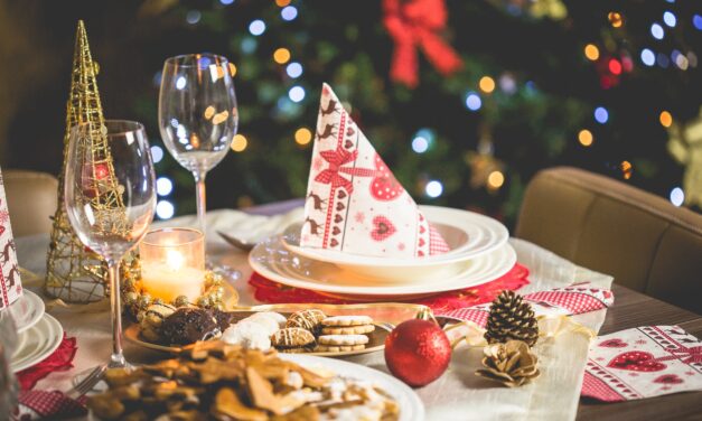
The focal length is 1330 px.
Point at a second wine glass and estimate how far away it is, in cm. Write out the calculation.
Pixel: (197, 114)
Endpoints: (197, 54), (204, 231)
Size in pixels = sqrt((204 - 197)^2 + (231 - 54)^2) = 177 px
Physical size: about 19.1 cm
Distance from the camera = focal length * physical size / size in pixels = 1330 * 19.1 / 177 = 143.5 cm
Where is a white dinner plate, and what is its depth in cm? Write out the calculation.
Pixel: (370, 286)
Endpoints: (251, 265), (506, 272)
Size in pixels = sqrt((506 - 251)^2 + (272 - 265)^2) = 255 px
Physical size: about 27.5 cm
Distance from the camera = focal length * physical size / size in pixels = 1330 * 27.5 / 255 = 143.4 cm
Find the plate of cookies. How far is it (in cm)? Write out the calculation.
Pixel: (259, 331)
Endpoints: (129, 327), (386, 334)
Size in pixels = sqrt((386 - 129)^2 + (334 - 327)^2) = 257 px
Physical size: about 24.1 cm
Distance from the camera = focal length * physical size / size in pixels = 1330 * 24.1 / 257 = 124.7 cm
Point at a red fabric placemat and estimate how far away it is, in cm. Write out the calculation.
Pixel: (432, 301)
Endpoints: (255, 295), (526, 283)
Size in pixels = sqrt((526 - 255)^2 + (295 - 283)^2) = 271 px
Physical size: about 28.8 cm
Distance from the camera = focal length * physical size / size in pixels = 1330 * 28.8 / 271 = 141.3 cm
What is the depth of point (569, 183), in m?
1.803
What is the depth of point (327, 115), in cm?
140.4
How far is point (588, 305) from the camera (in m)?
1.350
